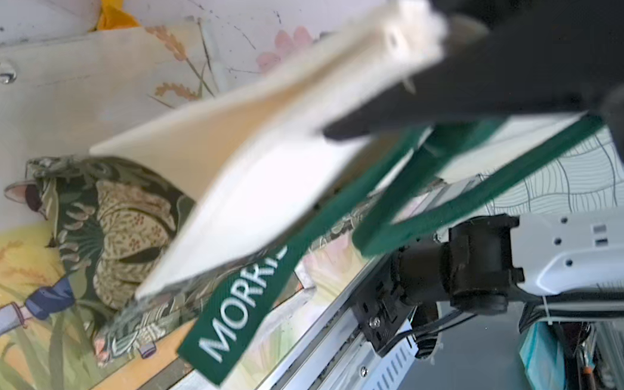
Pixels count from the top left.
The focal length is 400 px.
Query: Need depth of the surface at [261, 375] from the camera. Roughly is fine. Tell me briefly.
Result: The estimated depth of the surface at [261, 375] from the camera is 34 cm.
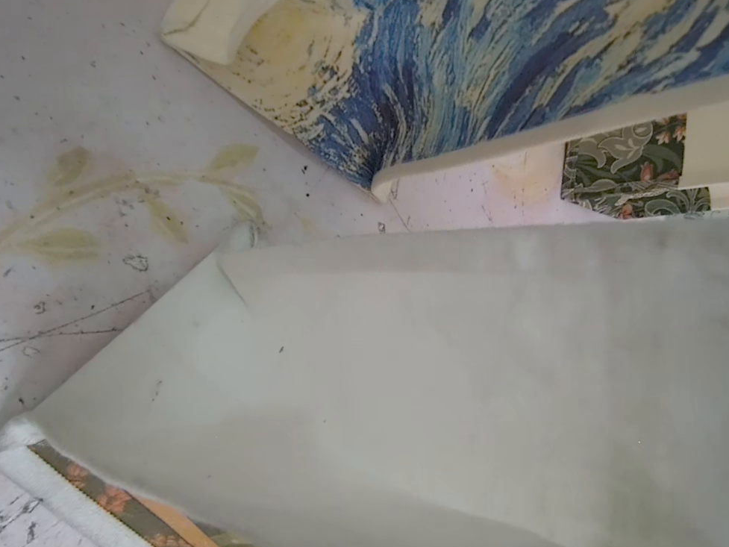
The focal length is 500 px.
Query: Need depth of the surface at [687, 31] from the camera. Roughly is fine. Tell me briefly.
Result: The estimated depth of the surface at [687, 31] from the camera is 18 cm.
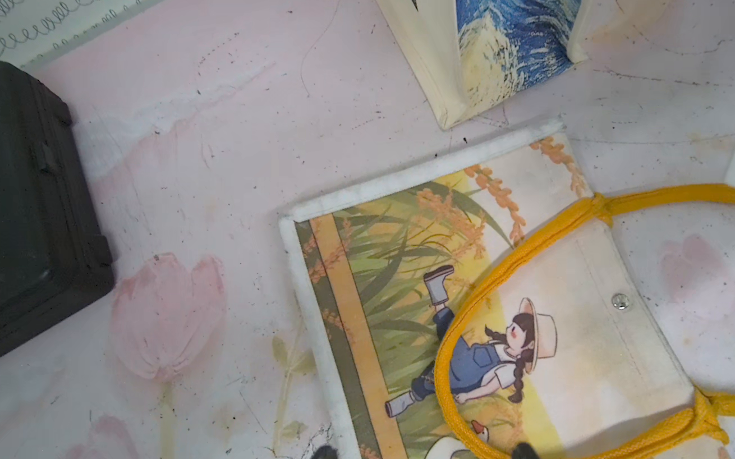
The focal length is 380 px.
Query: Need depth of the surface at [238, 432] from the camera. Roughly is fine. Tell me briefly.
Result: The estimated depth of the surface at [238, 432] from the camera is 31 cm.
